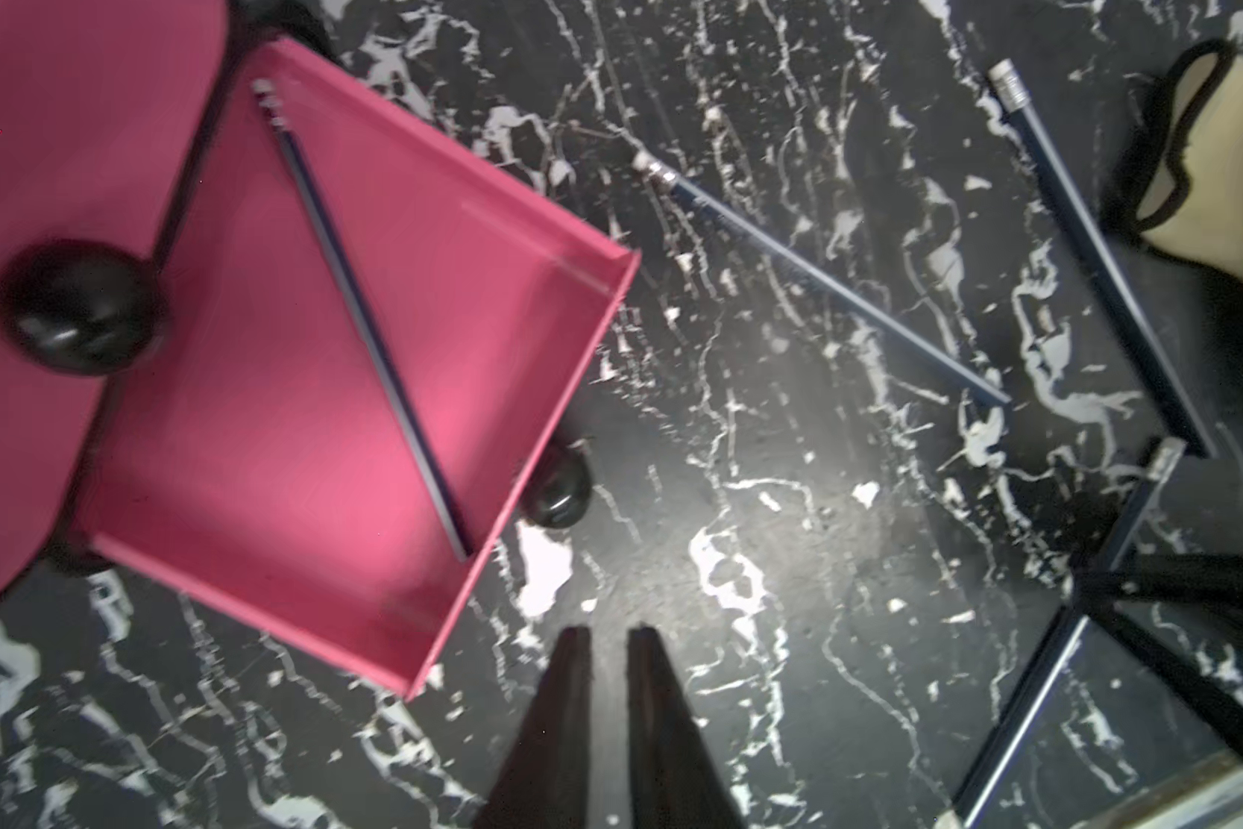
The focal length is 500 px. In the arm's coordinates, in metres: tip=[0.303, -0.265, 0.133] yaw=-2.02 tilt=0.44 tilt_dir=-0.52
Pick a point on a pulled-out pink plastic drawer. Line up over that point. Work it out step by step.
Pulled-out pink plastic drawer: pixel (253, 491)
Spot straight below the gripper: (605, 489)
Error right in the picture ≈ -0.140 m
Error up in the picture ≈ 0.003 m
Picture right, in the arm's axes = (cos(yaw), sin(yaw)) = (cos(-2.02), sin(-2.02)) = (-0.434, -0.901)
Picture up, in the arm's axes = (-sin(yaw), cos(yaw)) = (0.901, -0.434)
Move = error right × picture right + error up × picture up = -0.140 × (-0.434, -0.901) + 0.003 × (0.901, -0.434) = (0.063, 0.125) m
Goal = tip + move = (0.303, -0.265) + (0.063, 0.125) = (0.366, -0.140) m
Length of the move = √(0.063² + 0.125²) = 0.140 m
Lined up before moving (within 0.02 m)? 0.140 ≥ 0.02, so no
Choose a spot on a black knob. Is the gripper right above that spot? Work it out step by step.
Black knob: pixel (79, 298)
Spot straight below the gripper: (605, 489)
Error right in the picture ≈ -0.119 m
Error up in the picture ≈ 0.065 m
Picture right, in the arm's axes = (cos(yaw), sin(yaw)) = (cos(-2.02), sin(-2.02)) = (-0.434, -0.901)
Picture up, in the arm's axes = (-sin(yaw), cos(yaw)) = (0.901, -0.434)
Move = error right × picture right + error up × picture up = -0.119 × (-0.434, -0.901) + 0.065 × (0.901, -0.434) = (0.110, 0.079) m
Goal = tip + move = (0.303, -0.265) + (0.110, 0.079) = (0.413, -0.186) m
Length of the move = √(0.110² + 0.079²) = 0.135 m
Lined up (within 0.02 m)? 0.135 ≥ 0.02, so no
